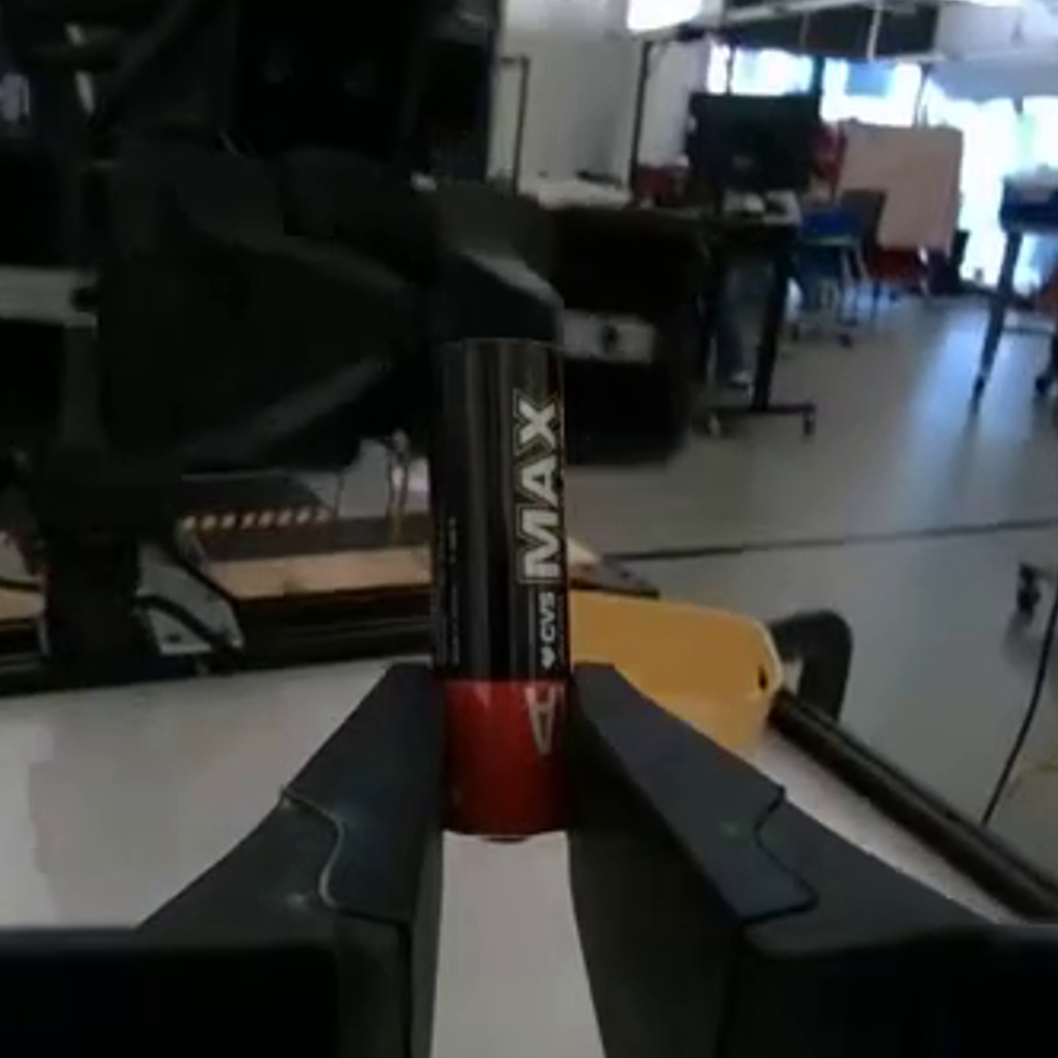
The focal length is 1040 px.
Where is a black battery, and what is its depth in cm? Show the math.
Location: (498, 530)
Endpoints: (494, 338), (507, 835)
Span in pixels = √((507 - 494)² + (835 - 338)²) = 497 px
Real span ≈ 4.7 cm
Distance from the camera = focal length × real span / span in pixels = 1040 × 4.7 / 497 = 9.8 cm
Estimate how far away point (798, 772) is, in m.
0.553
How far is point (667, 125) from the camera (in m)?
5.397
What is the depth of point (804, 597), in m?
3.102
